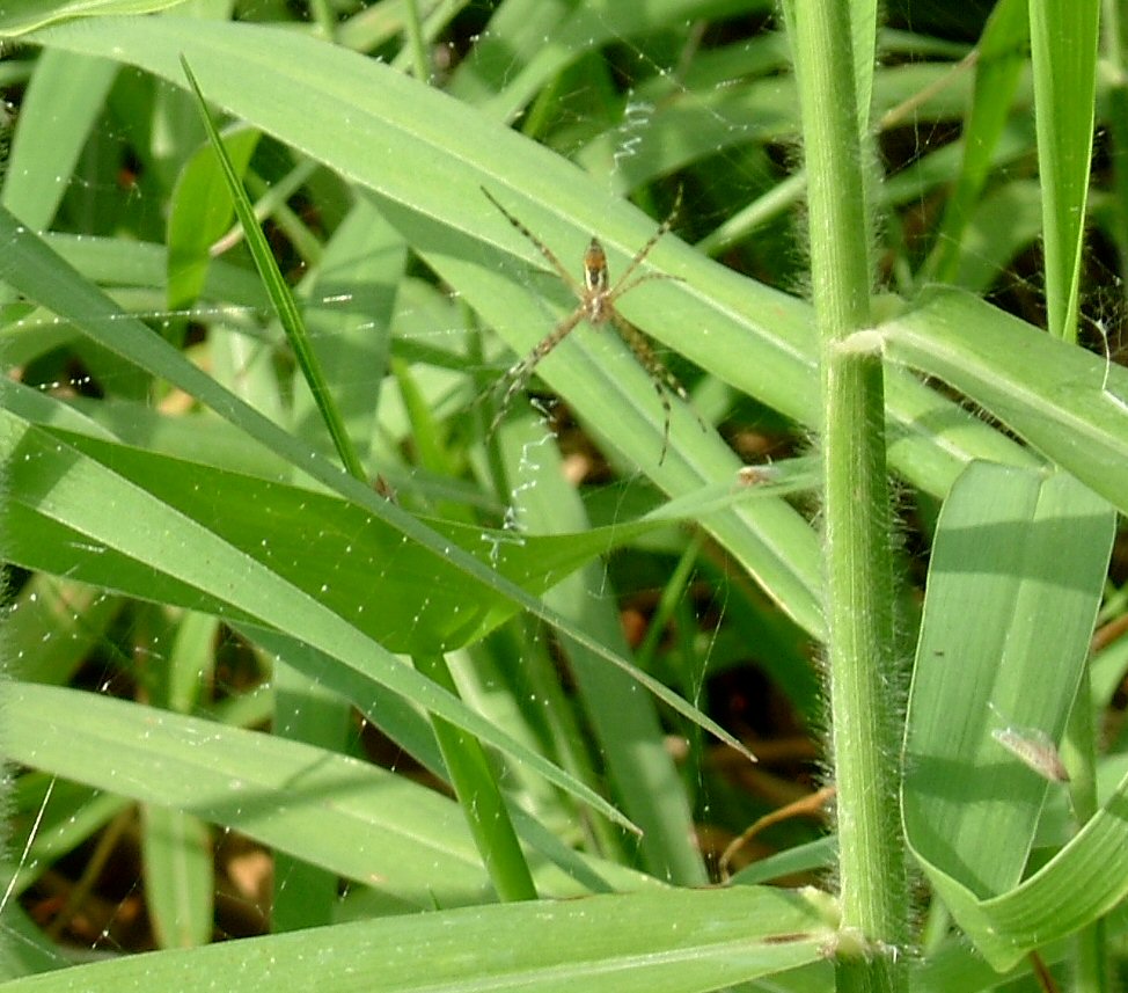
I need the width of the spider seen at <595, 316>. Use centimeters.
1.6 centimeters.
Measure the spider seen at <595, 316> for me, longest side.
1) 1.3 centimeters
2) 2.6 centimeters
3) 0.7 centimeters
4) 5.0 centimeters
2
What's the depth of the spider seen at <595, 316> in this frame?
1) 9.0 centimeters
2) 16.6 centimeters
2
